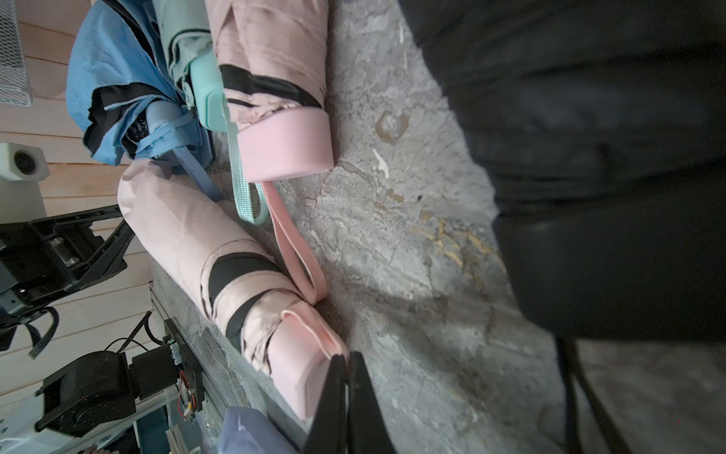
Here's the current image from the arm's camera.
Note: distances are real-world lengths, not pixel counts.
Let me check the distance from the spot at pixel (340, 326) to the spot at pixel (377, 392).
Around 3.3 centimeters.

If you measured from the camera, how much farther would the spot at pixel (157, 205) be than the spot at pixel (405, 62)?
Around 10.2 centimeters, I think.

The spot at pixel (377, 392) or the spot at pixel (50, 105), farther from camera?
It would be the spot at pixel (50, 105).

Which is nearer to us in this shot, the spot at pixel (600, 346) or the spot at pixel (204, 105)?
The spot at pixel (600, 346) is in front.

How much is the distance from the spot at pixel (50, 105) to the spot at pixel (204, 105)?
Estimated: 63.1 centimeters.

Let me know the depth of the spot at pixel (340, 326).
Around 13.3 centimeters.

I want to know how far the spot at pixel (157, 205) is from the spot at pixel (600, 346).
Best guess: 24.6 centimeters.

